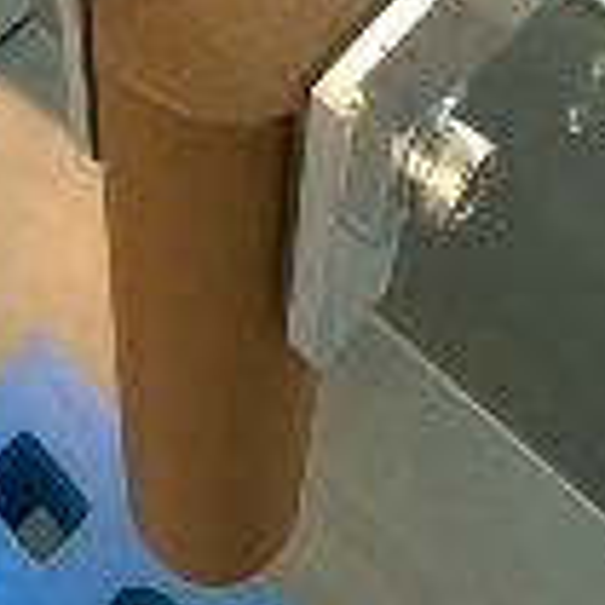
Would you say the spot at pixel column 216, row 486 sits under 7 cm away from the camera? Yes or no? no
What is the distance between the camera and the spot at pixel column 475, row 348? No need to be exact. about 44 cm
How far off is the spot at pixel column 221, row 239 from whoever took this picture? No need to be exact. about 13 cm
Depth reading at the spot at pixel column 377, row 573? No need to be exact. about 41 cm
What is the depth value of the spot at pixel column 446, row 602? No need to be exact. about 41 cm
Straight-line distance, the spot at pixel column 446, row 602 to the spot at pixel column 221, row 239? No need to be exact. about 31 cm
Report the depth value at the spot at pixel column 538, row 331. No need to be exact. about 41 cm
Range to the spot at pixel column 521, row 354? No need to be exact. about 43 cm
